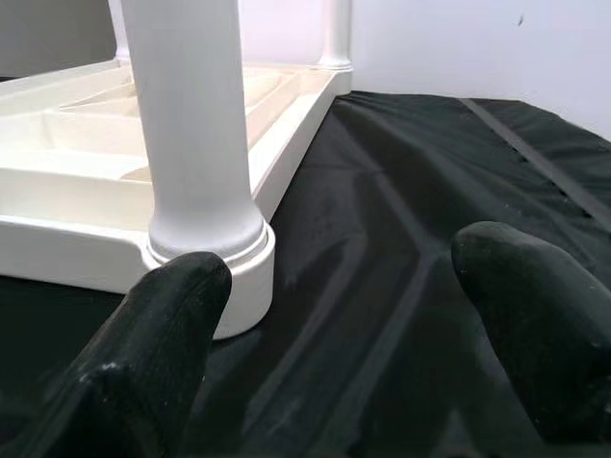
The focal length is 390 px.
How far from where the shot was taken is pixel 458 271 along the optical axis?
0.325ft

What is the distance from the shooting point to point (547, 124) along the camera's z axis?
474 mm

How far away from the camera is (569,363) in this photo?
6.1cm

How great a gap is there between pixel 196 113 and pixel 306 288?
0.097 meters

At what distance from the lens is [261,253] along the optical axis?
15.1cm

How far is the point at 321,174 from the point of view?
32.2 centimetres

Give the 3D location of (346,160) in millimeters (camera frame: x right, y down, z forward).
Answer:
(37, -62, 350)

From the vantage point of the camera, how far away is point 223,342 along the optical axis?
15.1 centimetres

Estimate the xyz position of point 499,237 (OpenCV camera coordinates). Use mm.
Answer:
(43, 2, 86)

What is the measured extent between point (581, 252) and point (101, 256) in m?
0.253

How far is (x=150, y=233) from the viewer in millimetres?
146

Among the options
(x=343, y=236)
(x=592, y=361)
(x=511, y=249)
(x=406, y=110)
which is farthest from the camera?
(x=406, y=110)

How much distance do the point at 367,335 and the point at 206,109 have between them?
0.105 metres

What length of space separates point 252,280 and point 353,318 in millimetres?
49

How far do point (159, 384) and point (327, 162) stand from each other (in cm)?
29.8

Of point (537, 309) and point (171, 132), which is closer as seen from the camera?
point (537, 309)

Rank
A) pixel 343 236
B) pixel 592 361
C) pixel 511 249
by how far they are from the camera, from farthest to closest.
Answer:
1. pixel 343 236
2. pixel 511 249
3. pixel 592 361

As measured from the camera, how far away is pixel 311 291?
0.183m

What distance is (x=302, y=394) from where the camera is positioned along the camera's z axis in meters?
0.132

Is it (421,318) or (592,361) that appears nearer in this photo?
(592,361)

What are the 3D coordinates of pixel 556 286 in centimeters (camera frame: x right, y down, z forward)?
(4.3, 1.0, 6.6)

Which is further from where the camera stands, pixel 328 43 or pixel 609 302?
pixel 328 43

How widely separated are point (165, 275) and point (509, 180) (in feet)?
1.018
